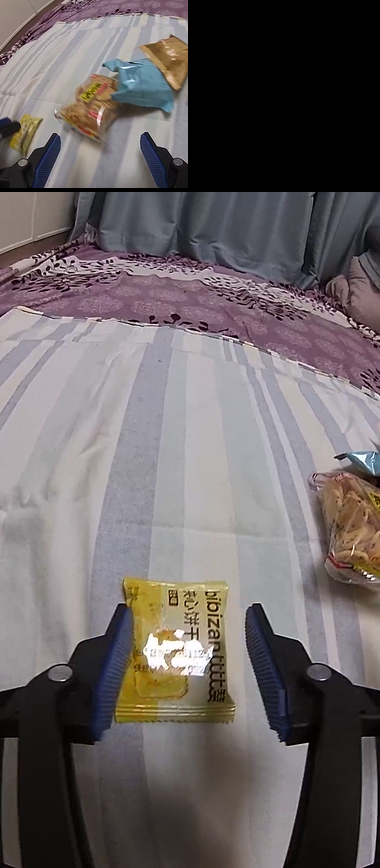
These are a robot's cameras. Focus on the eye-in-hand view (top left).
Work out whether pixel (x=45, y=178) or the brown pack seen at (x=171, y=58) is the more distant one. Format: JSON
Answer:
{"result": "brown pack seen at (x=171, y=58)"}
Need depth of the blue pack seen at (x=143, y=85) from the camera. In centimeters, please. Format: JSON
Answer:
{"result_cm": 13.5}
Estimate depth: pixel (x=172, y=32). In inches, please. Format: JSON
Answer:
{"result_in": 10.1}
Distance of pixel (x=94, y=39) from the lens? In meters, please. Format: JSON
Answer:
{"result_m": 0.335}
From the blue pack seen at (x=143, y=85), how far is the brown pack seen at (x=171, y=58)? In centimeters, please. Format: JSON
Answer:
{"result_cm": 6.1}
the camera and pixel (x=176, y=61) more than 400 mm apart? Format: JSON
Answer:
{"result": false}
